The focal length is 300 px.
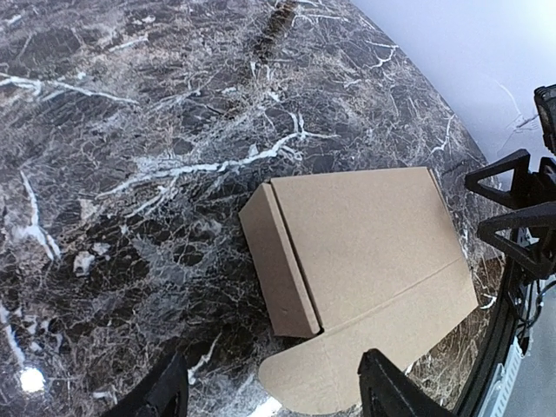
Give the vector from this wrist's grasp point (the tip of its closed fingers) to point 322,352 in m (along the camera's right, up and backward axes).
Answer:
(0.025, -0.020, -0.050)

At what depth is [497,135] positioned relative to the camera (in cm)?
49.5

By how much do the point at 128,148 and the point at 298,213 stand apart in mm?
133

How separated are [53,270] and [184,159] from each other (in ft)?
0.403

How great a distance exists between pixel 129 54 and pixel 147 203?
0.504 ft

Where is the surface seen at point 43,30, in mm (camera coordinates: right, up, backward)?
(-228, 179, -199)

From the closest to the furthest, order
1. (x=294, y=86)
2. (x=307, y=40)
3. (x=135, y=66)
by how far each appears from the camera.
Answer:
(x=135, y=66)
(x=294, y=86)
(x=307, y=40)

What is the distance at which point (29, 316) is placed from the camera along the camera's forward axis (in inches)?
5.15

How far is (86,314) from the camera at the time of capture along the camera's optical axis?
14.8 cm

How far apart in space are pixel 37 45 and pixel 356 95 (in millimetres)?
362

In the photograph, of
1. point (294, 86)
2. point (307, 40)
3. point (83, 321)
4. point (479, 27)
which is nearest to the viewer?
point (83, 321)

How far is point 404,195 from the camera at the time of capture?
22.2 cm

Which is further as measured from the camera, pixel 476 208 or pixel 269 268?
pixel 476 208

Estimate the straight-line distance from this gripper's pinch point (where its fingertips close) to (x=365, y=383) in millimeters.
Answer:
32

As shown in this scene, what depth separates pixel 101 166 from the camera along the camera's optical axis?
18.5 centimetres

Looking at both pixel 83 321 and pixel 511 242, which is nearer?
pixel 83 321

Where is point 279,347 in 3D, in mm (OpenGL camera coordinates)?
(6, -95, -190)

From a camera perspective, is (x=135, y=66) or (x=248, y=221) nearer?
(x=248, y=221)

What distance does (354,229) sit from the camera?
18.3 cm

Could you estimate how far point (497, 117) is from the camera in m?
0.477

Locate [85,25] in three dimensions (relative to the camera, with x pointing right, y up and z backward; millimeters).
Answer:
(-188, 187, -222)

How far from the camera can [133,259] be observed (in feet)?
0.570

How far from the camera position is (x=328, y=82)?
12.95 inches

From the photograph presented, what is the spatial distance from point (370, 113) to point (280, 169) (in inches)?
6.69

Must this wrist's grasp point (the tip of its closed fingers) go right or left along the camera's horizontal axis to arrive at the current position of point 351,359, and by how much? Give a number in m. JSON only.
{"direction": "right", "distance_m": 0.042}

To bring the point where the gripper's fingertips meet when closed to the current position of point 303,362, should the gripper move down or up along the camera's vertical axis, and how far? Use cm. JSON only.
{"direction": "down", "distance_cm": 2.4}

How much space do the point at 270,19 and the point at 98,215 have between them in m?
0.326
